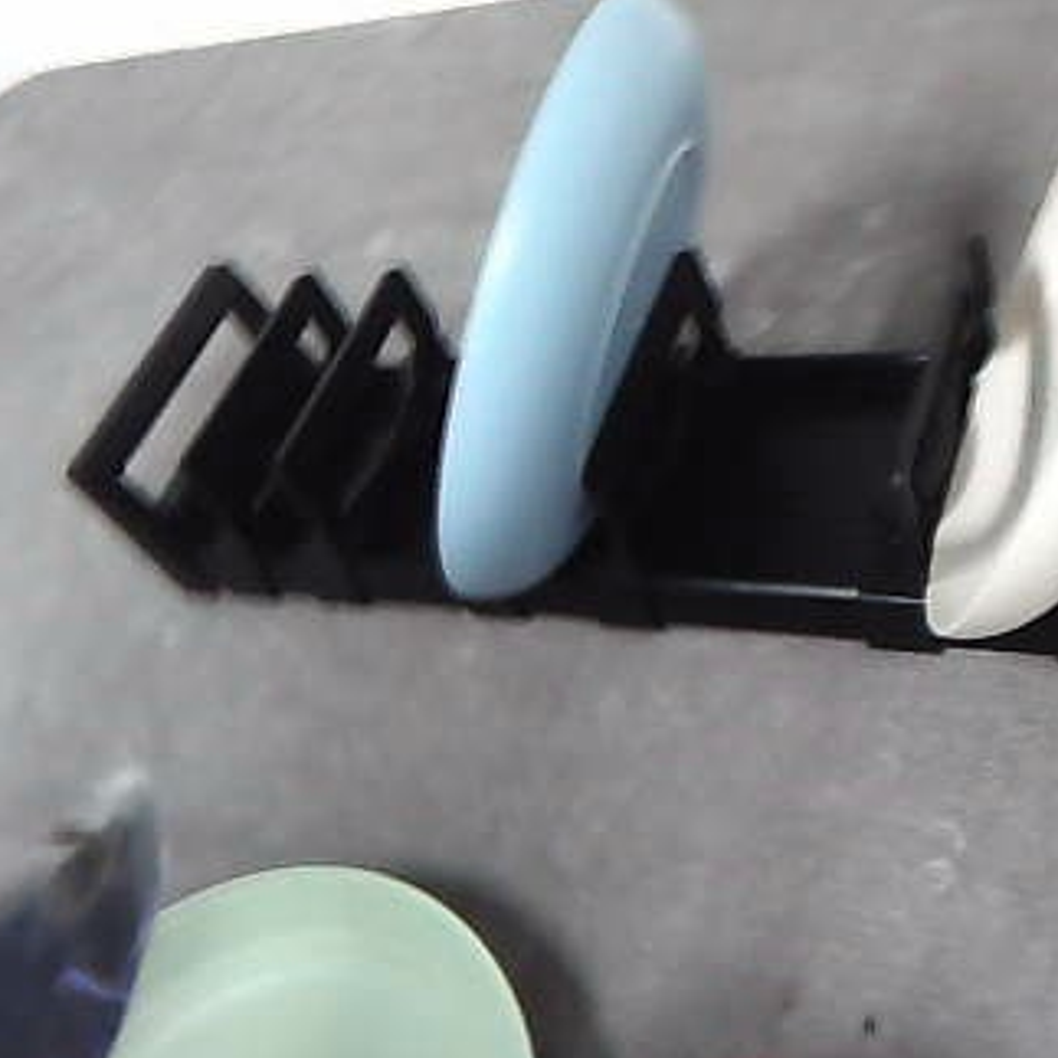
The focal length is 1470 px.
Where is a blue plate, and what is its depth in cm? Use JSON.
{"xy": [604, 198], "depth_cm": 38.6}
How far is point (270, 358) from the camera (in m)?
0.58
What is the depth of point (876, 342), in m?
0.56
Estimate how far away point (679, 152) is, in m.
0.43
